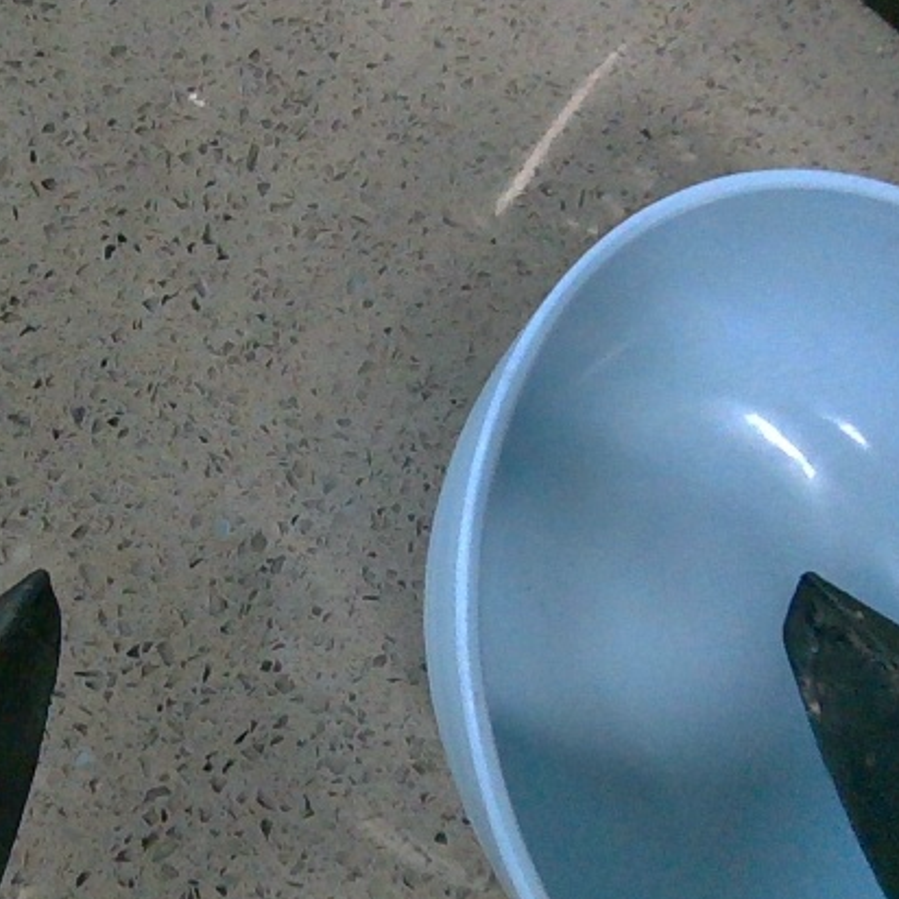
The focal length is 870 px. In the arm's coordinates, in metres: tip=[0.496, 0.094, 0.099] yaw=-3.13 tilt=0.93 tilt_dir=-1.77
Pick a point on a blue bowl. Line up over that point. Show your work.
Blue bowl: at (773, 385)
Spot straight below the gripper: (409, 604)
Offset right in the picture ≈ 0.086 m
Offset up in the picture ≈ 0.051 m
Picture right, in the arm's axes = (cos(yaw), sin(yaw)) = (cos(-3.13), sin(-3.13)) = (-1.000, -0.012)
Picture up, in the arm's axes = (-sin(yaw), cos(yaw)) = (0.012, -1.000)
Move = offset right · picture right + offset up · picture up = 0.086 · (-1.000, -0.012) + 0.051 · (0.012, -1.000) = (-0.085, -0.052) m
Target = tip + move = (0.496, 0.094) + (-0.085, -0.052) = (0.411, 0.042) m
Length of the move = √((-0.085)² + (-0.052)²) = 0.100 m
Lined up already (within 0.02 m)? 0.100 ≥ 0.02, so no
